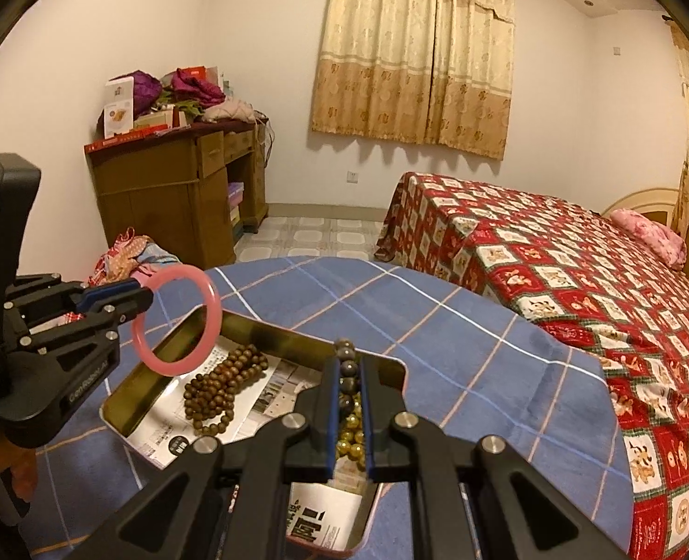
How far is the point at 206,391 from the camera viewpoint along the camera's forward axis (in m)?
0.198

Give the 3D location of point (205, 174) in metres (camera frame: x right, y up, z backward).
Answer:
(-0.546, 0.418, -0.972)

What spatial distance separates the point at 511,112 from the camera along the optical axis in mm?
1720

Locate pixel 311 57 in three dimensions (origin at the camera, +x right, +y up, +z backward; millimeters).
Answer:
(-235, 1604, -1575)

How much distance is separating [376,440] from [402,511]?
0.471 ft

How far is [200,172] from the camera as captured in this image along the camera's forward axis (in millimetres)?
945

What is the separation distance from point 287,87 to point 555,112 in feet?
7.369

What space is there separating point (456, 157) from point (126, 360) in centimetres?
234.9

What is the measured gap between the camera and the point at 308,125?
6.136 ft

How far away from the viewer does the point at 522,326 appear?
307 millimetres

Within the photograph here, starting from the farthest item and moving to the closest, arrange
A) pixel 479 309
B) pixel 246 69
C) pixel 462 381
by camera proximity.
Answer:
pixel 246 69, pixel 479 309, pixel 462 381

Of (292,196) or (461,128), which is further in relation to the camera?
(292,196)

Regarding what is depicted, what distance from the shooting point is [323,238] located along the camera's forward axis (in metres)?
1.951

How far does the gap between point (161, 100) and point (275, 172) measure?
45.50 inches

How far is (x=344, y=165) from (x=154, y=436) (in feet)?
7.036

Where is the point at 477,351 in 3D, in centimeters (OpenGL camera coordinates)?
(14.5, -7.7, -28.1)

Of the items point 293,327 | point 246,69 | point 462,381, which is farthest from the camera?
point 246,69

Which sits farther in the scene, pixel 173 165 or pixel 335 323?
pixel 173 165

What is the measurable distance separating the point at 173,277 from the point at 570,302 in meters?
0.546

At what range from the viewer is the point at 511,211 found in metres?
0.863

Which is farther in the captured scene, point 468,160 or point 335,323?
point 468,160

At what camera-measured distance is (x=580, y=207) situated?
1.335 meters

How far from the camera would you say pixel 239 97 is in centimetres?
170.3
